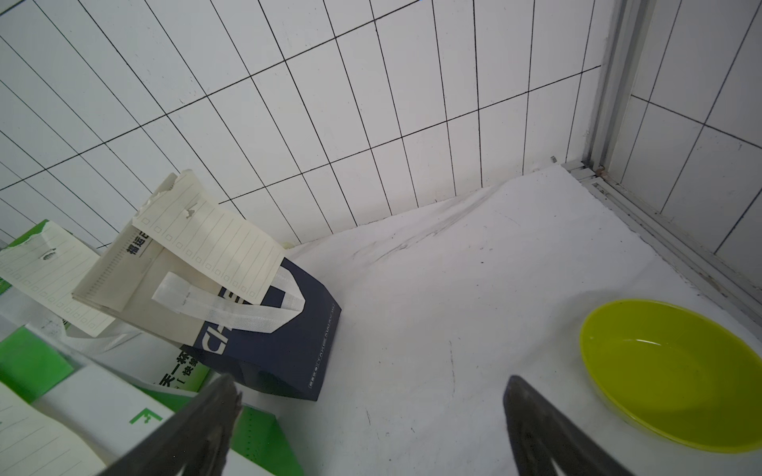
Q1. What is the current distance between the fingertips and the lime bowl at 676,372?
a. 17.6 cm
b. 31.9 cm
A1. b

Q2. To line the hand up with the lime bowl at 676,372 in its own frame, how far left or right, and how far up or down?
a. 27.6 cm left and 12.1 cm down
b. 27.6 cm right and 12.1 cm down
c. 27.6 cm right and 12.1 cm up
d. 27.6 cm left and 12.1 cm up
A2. b

